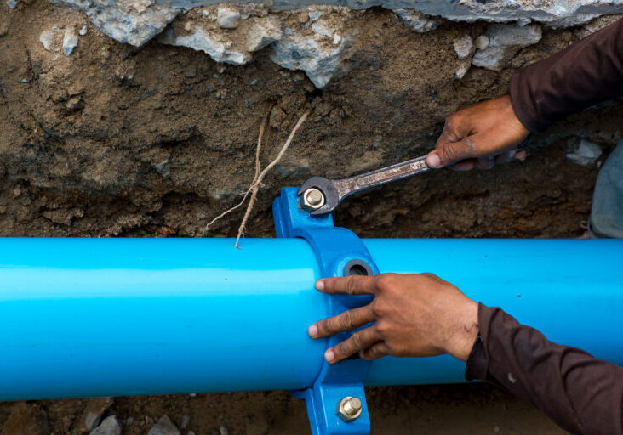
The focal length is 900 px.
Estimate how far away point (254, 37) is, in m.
0.972
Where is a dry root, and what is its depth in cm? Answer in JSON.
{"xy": [260, 175], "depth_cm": 107.3}
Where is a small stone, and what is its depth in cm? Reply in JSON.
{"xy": [505, 44], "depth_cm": 105.5}
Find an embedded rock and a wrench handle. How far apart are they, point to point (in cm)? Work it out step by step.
Embedded rock: at (221, 39), depth ≈ 97.0 cm
Wrench handle: at (381, 176), depth ≈ 104.4 cm
Gap across the image ≈ 22.8 cm
Depth gap = 104.4 − 97.0 = 7.4 cm
Straight-line distance = √(gap across the image² + depth gap²) = √(22.8² + 7.4²) = 24.0 cm
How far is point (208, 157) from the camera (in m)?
1.100
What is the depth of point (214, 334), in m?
0.914
